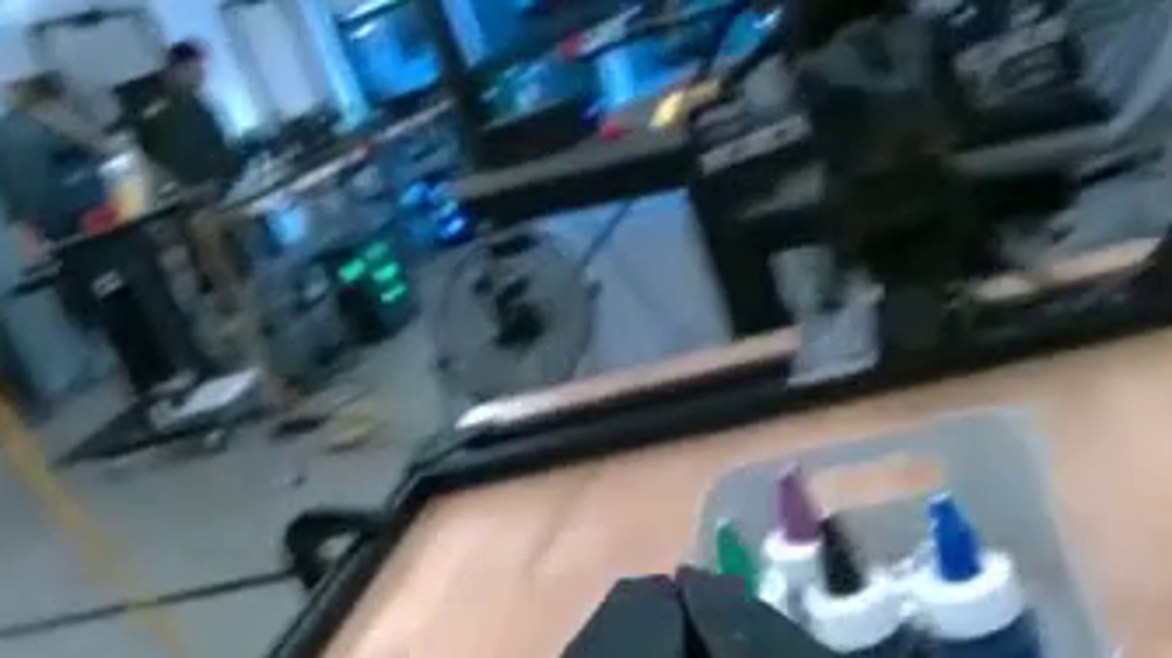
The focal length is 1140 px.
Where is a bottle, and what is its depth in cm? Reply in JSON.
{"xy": [974, 614], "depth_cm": 33.1}
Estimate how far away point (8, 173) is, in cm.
454.5
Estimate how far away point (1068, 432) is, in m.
0.611
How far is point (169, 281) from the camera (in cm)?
493.6
